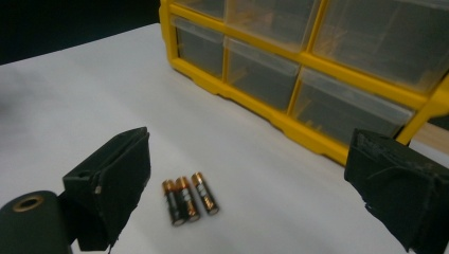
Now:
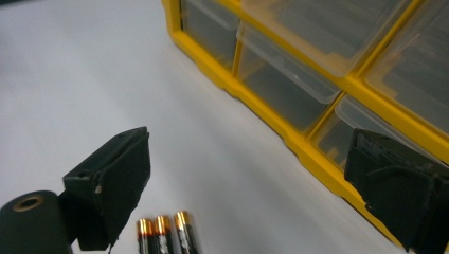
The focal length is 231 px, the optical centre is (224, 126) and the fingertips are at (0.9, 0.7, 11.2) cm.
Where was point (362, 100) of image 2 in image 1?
[315, 66]
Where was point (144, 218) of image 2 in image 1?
[168, 179]
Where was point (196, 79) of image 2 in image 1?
[194, 91]
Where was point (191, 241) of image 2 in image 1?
[208, 191]
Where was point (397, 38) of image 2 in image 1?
[322, 26]
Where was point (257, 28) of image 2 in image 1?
[238, 36]
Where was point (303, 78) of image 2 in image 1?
[274, 63]
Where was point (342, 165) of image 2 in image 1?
[319, 129]
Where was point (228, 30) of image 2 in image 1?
[216, 43]
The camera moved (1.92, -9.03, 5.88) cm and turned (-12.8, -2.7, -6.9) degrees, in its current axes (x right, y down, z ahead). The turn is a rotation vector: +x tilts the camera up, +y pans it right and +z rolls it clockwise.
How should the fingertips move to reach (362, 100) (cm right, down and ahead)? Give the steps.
In image 1: (315, 66)
Lens distortion: small
With the camera's turn undone = (315, 66) rotated by (12.8, 2.7, 6.9) degrees = (347, 18)
Disparity in y = 18 - 100 = -82 px
Pixels from centre = 18 - 126 = -108 px
Depth = (focal length * move down - pixels from centre * move ahead) / disparity = (231 * (-9.03) - (-108) * 5.88) / (-82) = (-2085.93 - (-635.04)) / (-82) = -1450.89 / (-82) = 17.7 cm
Right of the camera ~ 10.7 cm
Down from the camera ~ -2.1 cm
From the fingertips = (right, down, depth) - fingertips = (10.7, -2.1, 17.7) - (0.9, 0.7, 11.2) = (9.8, -2.8, 6.5) cm
If I closed now, would that point be between the fingertips? no
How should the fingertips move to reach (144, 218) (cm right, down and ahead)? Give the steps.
In image 1: (168, 179)
Lens distortion: small
With the camera's turn undone = (168, 179) rotated by (12.8, 2.7, 6.9) degrees = (178, 120)
Disparity in y = 120 - 218 = -98 px
Pixels from centre = 120 - 126 = -6 px
Depth = (focal length * move down - pixels from centre * move ahead) / disparity = (231 * (-9.03) - (-6) * 5.88) / (-98) = (-2085.93 - (-35.28)) / (-98) = -2050.65 / (-98) = 20.9 cm
Right of the camera = (x - centre x) * depth / focal length = (144 - 224) * 20.9 / 231 = -7.2 cm
Down from the camera = (y - centre y) * depth / focal length = (218 - 126) * 20.9 / 231 = 8.3 cm
From the fingertips = (right, down, depth) - fingertips = (-7.2, 8.3, 20.9) - (0.9, 0.7, 11.2) = (-8.1, 7.6, 9.7) cm
If I closed now, would that point be between the fingertips? no
